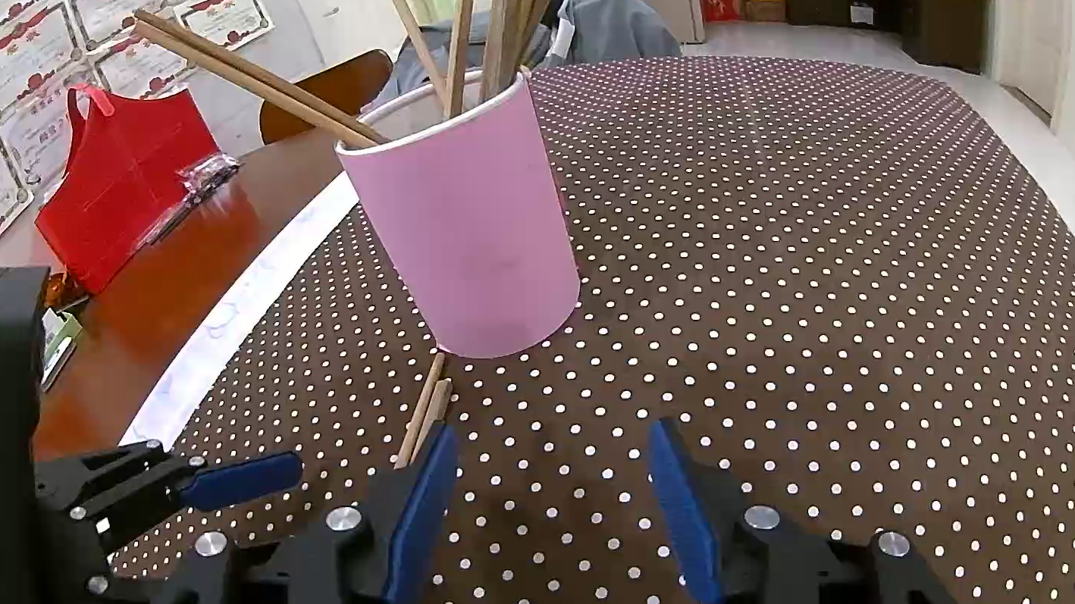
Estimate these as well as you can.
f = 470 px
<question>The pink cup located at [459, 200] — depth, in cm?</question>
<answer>15.7 cm.</answer>
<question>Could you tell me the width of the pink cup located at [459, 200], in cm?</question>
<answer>7.2 cm.</answer>
